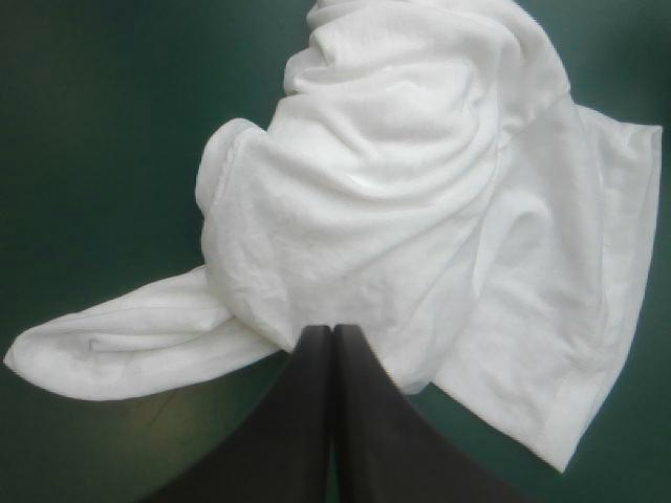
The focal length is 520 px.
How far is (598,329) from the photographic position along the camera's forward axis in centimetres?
25.8

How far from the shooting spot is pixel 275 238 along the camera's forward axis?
0.667 feet

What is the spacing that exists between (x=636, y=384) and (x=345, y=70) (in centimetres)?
20.7

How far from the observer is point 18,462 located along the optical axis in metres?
0.272

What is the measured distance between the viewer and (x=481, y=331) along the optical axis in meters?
0.261

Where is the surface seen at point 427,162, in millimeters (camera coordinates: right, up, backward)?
(39, 26, -210)

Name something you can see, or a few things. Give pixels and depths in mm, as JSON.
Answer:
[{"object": "sleeve", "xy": [116, 351], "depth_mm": 260}]

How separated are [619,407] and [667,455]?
0.032 m

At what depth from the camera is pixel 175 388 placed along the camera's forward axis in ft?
0.888

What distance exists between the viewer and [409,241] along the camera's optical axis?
213mm

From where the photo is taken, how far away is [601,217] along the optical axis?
0.262 meters

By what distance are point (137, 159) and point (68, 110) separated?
4.8 cm

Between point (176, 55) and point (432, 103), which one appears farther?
point (176, 55)

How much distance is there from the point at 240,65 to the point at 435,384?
7.73 inches

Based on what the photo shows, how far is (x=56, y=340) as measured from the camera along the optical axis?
259 millimetres

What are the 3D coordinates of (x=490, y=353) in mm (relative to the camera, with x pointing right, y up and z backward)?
(79, -64, -259)

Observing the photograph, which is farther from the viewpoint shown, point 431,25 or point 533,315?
point 533,315
